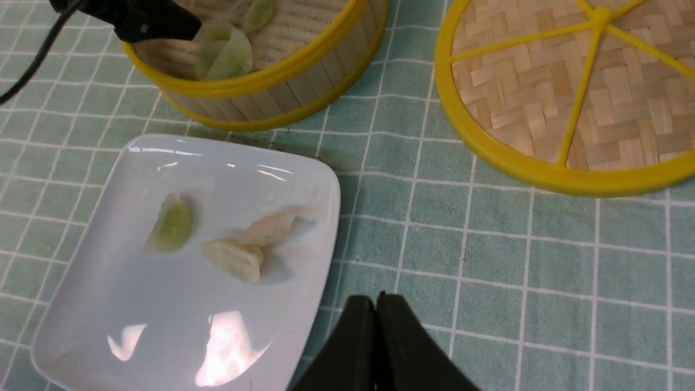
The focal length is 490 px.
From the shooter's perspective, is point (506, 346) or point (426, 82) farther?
point (426, 82)

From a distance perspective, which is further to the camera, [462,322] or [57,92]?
[57,92]

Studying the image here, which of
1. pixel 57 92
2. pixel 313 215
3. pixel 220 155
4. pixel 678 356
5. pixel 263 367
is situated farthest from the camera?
pixel 57 92

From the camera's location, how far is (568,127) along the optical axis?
38.3 cm

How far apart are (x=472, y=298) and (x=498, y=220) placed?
66 millimetres

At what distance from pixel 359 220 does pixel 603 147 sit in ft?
0.650

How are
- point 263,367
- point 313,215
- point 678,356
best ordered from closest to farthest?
point 678,356, point 263,367, point 313,215

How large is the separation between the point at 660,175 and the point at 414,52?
0.771 feet

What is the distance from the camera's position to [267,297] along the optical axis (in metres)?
0.407

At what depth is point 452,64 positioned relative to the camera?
43.9 centimetres

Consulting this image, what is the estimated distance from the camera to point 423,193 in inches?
16.43

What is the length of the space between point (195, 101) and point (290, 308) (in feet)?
0.674

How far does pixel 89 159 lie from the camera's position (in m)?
0.513

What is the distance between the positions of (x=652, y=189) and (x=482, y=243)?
13.0 centimetres

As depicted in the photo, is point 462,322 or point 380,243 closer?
point 462,322

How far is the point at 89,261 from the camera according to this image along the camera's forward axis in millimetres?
453

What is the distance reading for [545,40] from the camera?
1.332 ft

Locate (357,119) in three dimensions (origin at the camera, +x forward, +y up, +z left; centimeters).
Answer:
(45.9, 7.9, 0.1)

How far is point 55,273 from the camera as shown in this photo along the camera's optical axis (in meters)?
0.470

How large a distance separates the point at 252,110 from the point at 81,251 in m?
0.202

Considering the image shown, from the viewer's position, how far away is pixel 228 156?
1.511 feet

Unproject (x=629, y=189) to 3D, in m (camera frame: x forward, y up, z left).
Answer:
(0.367, 0.011, -0.201)

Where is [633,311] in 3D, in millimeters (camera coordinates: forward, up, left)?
(349, -76, -194)
